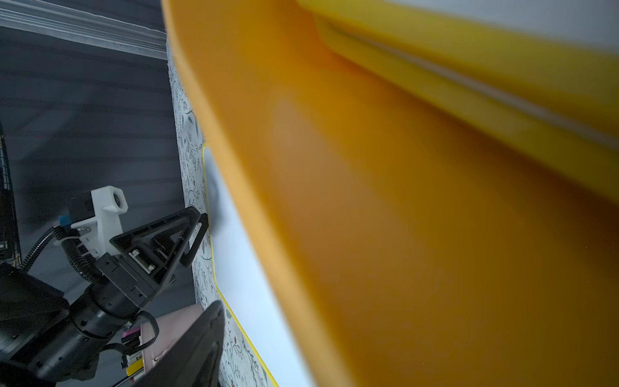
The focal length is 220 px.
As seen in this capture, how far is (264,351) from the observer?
0.729 ft

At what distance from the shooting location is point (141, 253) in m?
0.222

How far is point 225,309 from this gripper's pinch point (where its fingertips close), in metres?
0.279

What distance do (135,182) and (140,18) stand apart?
34.4 cm

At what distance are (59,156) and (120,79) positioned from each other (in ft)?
0.681

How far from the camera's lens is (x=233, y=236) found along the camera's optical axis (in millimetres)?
263

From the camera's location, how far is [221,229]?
297 mm

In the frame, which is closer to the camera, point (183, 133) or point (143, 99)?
point (183, 133)

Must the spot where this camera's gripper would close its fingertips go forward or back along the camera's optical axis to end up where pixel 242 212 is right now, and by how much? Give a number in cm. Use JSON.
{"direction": "back", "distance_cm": 2.5}

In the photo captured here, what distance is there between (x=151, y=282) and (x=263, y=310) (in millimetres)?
114

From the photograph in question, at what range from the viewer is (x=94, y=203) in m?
0.249

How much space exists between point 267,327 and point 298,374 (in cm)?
4.8

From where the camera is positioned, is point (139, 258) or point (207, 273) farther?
point (207, 273)

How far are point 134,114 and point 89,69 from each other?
0.114m

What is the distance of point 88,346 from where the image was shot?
0.743 ft

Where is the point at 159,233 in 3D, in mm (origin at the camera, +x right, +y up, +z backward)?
(-156, -45, -242)

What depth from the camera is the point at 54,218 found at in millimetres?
459

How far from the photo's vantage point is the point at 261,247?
2.58 inches

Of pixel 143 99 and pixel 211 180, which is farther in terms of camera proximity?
pixel 143 99

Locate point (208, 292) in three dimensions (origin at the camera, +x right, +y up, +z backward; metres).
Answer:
(-0.177, -0.184, -0.420)

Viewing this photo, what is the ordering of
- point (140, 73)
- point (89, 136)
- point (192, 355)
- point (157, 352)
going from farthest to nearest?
point (140, 73) → point (89, 136) → point (157, 352) → point (192, 355)

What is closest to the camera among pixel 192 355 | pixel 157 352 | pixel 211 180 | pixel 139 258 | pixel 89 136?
pixel 192 355

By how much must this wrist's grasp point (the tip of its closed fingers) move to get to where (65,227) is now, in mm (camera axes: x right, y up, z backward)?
(-261, 12, -145)

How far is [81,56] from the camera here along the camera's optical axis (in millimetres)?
483

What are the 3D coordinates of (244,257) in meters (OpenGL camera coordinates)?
(-0.060, -0.069, -0.237)

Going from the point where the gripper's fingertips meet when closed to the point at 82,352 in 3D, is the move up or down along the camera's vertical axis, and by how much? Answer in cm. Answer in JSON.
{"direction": "down", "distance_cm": 10.6}

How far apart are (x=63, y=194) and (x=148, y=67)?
33.7 cm
